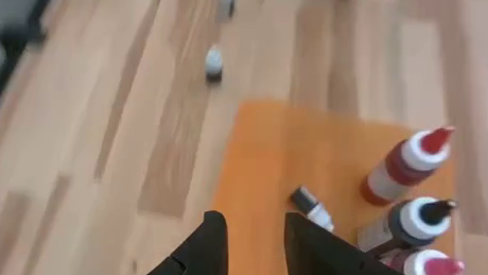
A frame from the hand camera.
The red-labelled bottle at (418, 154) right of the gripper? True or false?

True

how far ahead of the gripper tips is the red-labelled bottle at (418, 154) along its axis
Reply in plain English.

The remaining forward travel before the fingers are even with the red-labelled bottle at (418, 154) is 14.2 cm.

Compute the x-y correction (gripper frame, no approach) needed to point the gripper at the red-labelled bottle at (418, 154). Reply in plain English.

In the end effector's frame, pointing the fingers straight at the red-labelled bottle at (418, 154) calls for a shift of 13.1 cm right and 2.4 cm down.

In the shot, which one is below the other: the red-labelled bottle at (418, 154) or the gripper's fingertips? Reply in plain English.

In the shot, the gripper's fingertips are below the red-labelled bottle at (418, 154).

